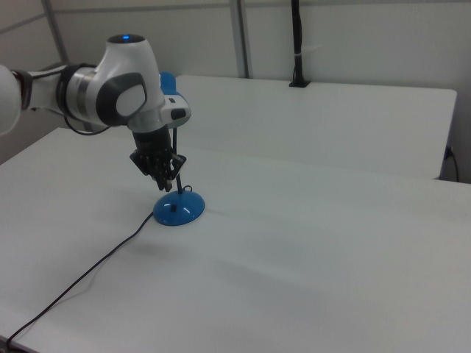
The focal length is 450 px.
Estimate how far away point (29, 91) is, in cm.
75.0
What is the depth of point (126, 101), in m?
0.781
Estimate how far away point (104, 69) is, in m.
0.774
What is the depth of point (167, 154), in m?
0.949
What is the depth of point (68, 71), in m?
0.799
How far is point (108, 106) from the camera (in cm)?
76.2
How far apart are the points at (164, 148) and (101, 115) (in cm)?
19.4
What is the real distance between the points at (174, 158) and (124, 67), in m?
0.240
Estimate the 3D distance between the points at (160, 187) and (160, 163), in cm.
8.4
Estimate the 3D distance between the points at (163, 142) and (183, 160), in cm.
6.4
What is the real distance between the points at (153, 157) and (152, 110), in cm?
13.5
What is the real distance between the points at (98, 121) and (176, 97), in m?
0.200
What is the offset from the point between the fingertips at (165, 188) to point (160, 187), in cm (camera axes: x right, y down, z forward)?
-1.1, -0.4, -0.8
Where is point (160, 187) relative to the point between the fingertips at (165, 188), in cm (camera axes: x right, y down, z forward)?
-1.2, -0.2, -1.0
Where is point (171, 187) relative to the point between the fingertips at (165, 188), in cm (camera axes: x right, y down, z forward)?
1.5, -0.4, -2.0
